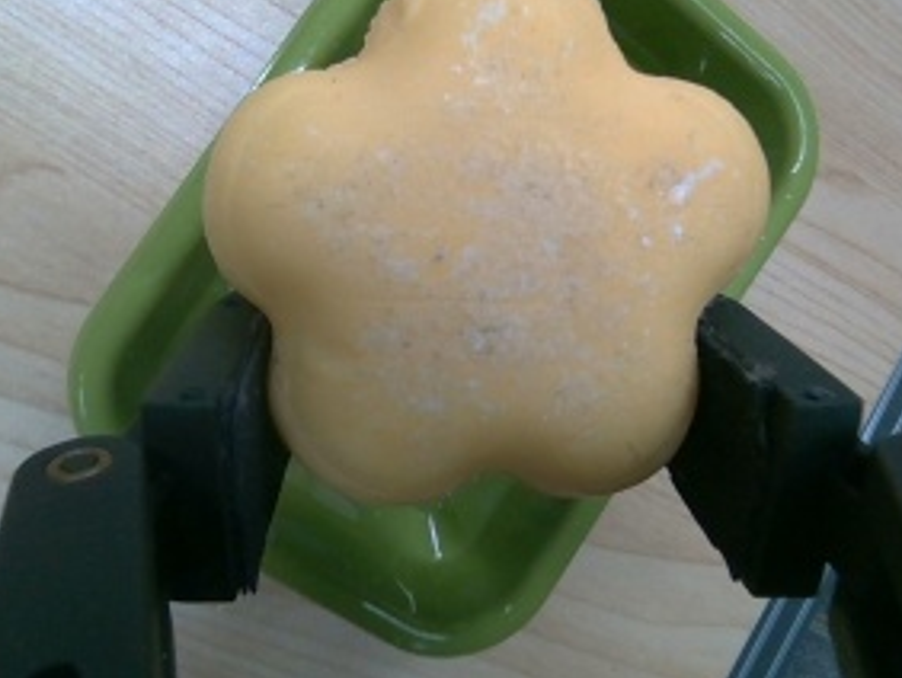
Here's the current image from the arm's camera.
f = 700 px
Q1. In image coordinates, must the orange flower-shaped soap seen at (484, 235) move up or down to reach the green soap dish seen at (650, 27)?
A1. Up

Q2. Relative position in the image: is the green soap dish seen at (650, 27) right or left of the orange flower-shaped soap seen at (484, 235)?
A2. Right

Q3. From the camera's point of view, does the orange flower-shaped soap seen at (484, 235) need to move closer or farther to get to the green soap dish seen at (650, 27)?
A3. Farther

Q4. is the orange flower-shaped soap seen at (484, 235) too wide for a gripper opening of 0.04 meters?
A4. Yes

